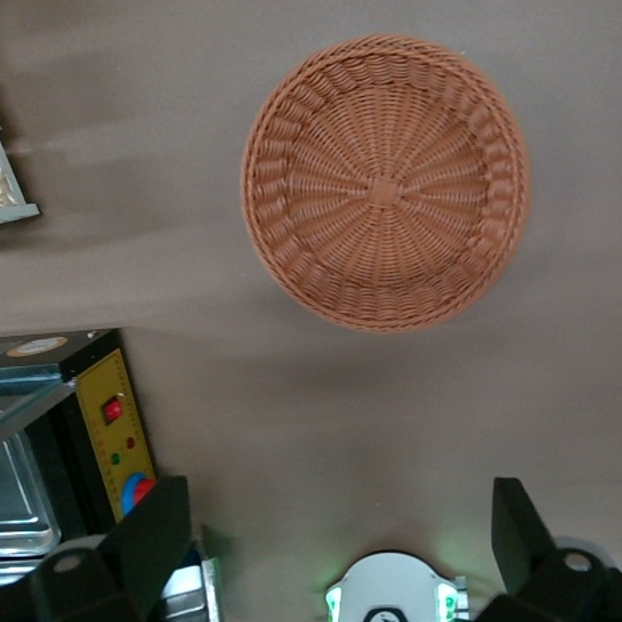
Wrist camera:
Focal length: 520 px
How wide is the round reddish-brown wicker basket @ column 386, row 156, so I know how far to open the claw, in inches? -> 11.4 in.
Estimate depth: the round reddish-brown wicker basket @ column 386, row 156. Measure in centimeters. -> 55.7 cm.
